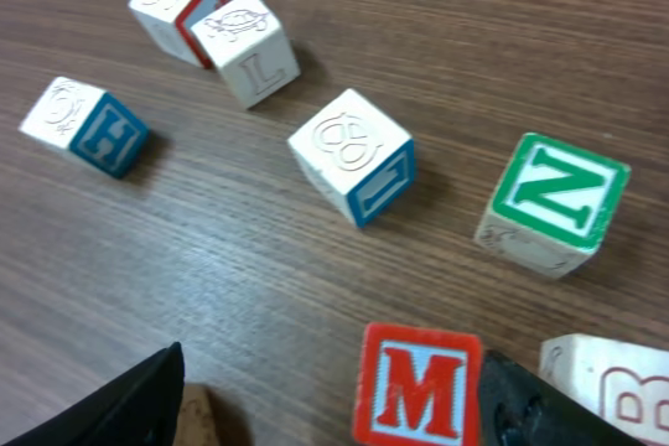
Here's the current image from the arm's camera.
Q1. How should I move — left/right, up/down — so the gripper aims at the pale soccer-ball cube @ (79,122)?
A1. Left 10.1 cm, then up 4.1 cm.

Q2. how far is the green-faced cube @ (555,198) away from the gripper tips
A2. 7.7 cm.

Q3. Which way should you move, and how far in each direction, so you point directly at the red-lettered cube @ (415,410)?
A3. Right 2.1 cm, then down 1.3 cm.

Q4. Robot, how far forward along the tool axis is the pale soccer-ball cube @ (79,122) from your fingertips?
A4. 8.9 cm.

